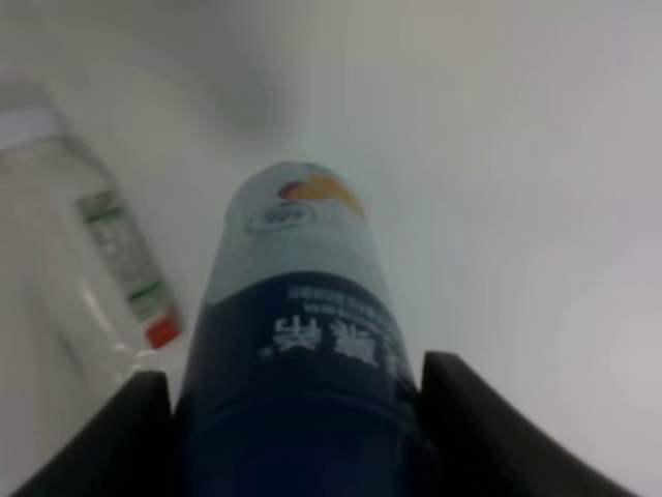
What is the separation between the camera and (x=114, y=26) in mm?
332

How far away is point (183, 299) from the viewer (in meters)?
0.364

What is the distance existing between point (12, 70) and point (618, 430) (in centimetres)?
38.1

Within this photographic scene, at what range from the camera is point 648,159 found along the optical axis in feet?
1.036

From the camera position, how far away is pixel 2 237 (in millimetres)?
369

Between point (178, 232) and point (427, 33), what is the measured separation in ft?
0.554

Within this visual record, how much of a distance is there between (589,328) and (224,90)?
9.01 inches

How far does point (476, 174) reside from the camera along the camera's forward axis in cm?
32.7

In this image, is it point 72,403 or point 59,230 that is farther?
point 72,403

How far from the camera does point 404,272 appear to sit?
1.128 feet

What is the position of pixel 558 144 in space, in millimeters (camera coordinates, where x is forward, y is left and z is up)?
(319, -110, 58)

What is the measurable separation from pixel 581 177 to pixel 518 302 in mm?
72

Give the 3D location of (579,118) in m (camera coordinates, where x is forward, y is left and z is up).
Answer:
(0.315, -0.119, 0.070)

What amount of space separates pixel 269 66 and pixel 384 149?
7.3cm

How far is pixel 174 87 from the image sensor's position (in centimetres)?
33.6

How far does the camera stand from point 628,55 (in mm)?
306

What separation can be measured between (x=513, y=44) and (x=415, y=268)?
0.122 metres

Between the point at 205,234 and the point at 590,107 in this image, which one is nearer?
the point at 590,107

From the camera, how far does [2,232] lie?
368 mm

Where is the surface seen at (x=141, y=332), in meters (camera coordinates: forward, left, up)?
(0.327, 0.100, -0.036)

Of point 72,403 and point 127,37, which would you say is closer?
point 127,37
